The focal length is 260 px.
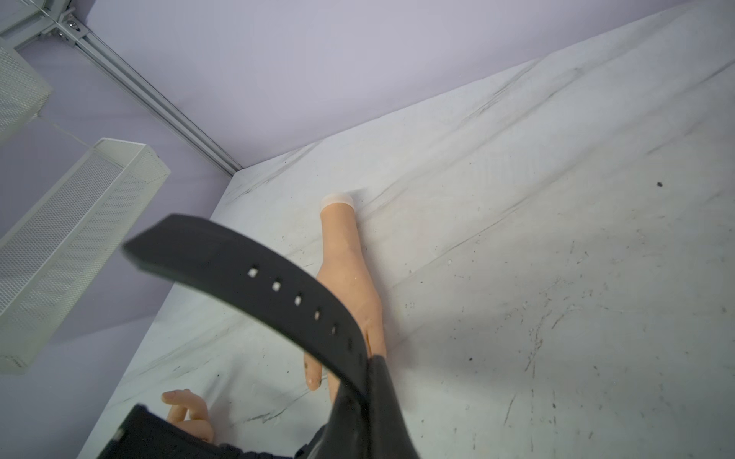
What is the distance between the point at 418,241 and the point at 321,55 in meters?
0.340

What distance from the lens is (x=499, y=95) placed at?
0.344m

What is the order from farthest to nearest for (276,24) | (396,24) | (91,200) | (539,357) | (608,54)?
1. (91,200)
2. (276,24)
3. (396,24)
4. (608,54)
5. (539,357)

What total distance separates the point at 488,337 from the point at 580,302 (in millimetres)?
70

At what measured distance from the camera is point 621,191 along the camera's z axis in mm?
216

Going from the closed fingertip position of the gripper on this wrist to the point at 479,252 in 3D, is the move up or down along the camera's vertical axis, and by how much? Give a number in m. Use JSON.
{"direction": "up", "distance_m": 0.025}

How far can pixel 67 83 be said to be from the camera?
1.554ft

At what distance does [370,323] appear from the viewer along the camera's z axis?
0.775 feet

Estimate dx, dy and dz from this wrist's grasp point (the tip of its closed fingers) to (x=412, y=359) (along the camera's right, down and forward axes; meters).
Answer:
(0.044, 0.062, 0.135)

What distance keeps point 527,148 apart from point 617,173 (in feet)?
0.259

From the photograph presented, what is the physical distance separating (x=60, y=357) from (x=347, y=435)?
25.58 inches

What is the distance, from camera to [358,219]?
359 mm

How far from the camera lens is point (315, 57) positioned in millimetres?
434

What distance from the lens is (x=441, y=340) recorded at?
226 millimetres

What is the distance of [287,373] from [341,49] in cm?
44.1

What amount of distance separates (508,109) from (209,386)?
1.675 feet

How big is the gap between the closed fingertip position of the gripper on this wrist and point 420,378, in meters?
0.151

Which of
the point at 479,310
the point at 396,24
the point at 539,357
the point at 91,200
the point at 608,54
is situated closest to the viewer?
the point at 539,357

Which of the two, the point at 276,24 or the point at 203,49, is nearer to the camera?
the point at 276,24

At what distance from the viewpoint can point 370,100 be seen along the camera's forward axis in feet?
1.546

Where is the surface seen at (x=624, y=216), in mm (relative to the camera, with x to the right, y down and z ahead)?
(209, -6, 205)

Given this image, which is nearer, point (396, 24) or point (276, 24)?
point (396, 24)

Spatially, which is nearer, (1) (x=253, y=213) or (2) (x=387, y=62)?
(2) (x=387, y=62)

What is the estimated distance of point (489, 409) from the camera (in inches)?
7.36

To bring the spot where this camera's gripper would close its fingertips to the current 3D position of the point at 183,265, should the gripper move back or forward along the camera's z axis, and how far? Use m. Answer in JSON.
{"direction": "back", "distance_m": 0.038}

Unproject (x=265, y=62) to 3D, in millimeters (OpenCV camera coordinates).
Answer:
(-176, -272, 464)

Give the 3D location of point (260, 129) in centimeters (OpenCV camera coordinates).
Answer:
(-23.6, -20.6, 59.3)
